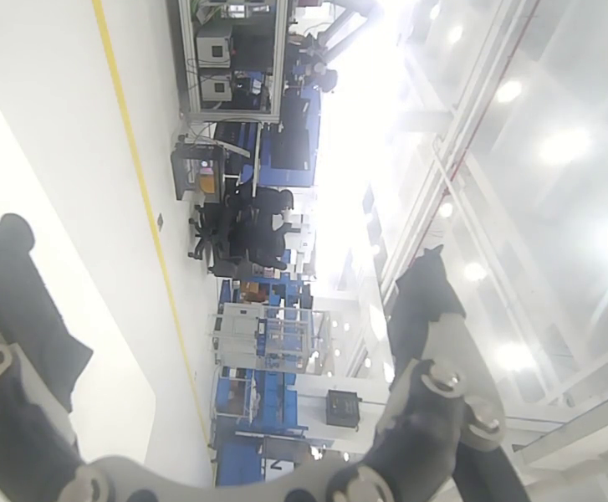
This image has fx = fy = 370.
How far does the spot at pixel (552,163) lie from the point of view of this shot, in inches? 196.2 inches
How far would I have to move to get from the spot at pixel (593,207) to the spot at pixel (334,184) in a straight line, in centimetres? 325.3 centimetres
